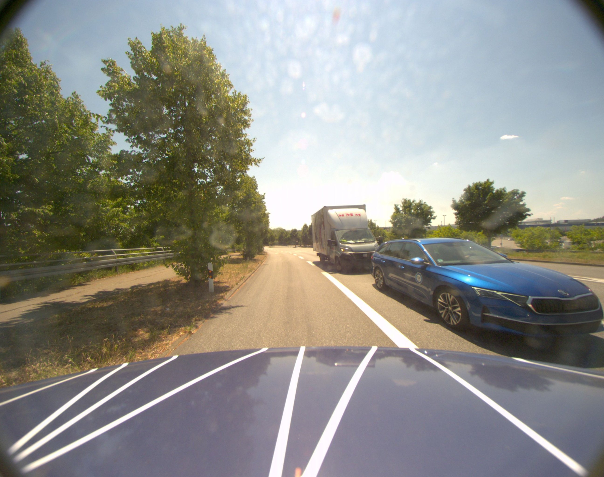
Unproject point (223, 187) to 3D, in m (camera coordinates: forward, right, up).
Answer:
(7.56, -2.83, 1.89)

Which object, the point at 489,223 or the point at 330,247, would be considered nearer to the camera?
the point at 330,247

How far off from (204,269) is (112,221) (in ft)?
18.7

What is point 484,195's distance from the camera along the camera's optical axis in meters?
25.5

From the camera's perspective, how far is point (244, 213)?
1790cm

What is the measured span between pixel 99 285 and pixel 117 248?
199 inches

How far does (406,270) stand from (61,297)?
9.73 meters

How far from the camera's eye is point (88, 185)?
7369mm

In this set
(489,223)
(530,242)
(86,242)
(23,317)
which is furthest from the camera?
(530,242)

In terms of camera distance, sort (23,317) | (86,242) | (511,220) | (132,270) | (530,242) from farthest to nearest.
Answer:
(530,242) → (511,220) → (132,270) → (86,242) → (23,317)

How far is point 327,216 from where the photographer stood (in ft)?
36.3

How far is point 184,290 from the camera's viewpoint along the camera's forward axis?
6892 millimetres

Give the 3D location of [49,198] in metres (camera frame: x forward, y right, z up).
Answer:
(7.40, -8.87, 1.47)

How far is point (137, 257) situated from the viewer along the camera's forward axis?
1219cm

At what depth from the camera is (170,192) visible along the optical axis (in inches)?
250

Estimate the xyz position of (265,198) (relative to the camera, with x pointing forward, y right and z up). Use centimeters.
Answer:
(1828, -328, 365)

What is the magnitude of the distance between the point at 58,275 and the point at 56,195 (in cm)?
263

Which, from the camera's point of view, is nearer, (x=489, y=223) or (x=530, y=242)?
(x=489, y=223)

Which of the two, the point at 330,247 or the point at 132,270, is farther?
the point at 132,270

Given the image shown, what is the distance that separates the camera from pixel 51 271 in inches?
269

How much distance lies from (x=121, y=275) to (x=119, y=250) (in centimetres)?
266

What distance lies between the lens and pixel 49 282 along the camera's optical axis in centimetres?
690

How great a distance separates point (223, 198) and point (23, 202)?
5560 mm
